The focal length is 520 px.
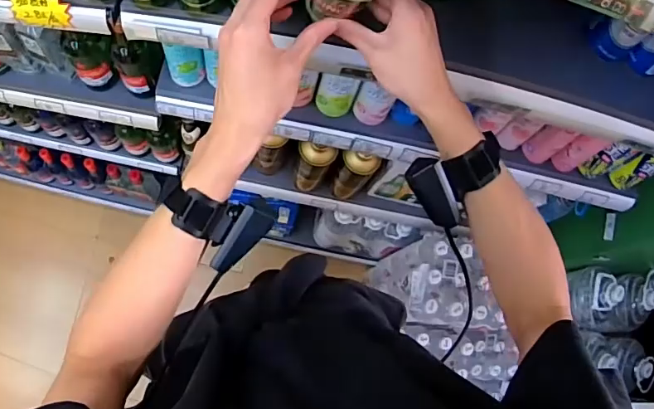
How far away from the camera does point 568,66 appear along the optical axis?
56.5cm

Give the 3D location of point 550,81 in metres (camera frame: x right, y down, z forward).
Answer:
(0.276, -0.130, 0.560)

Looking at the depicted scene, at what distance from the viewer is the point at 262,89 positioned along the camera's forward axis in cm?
40.4

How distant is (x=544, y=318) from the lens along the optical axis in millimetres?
458

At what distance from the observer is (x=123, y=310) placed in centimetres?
39.6

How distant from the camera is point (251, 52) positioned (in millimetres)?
392

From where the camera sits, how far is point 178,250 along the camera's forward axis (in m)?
0.417

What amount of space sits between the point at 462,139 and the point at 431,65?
7.2 centimetres

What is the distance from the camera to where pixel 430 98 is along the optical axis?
0.459 m

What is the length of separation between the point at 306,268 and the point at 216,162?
0.311 metres

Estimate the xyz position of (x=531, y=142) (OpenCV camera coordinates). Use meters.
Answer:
(0.347, -0.089, 0.804)

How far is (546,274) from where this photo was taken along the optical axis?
462 mm

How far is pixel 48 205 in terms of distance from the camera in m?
1.561

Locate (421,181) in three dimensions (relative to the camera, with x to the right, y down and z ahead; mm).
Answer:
(90, -19, 478)
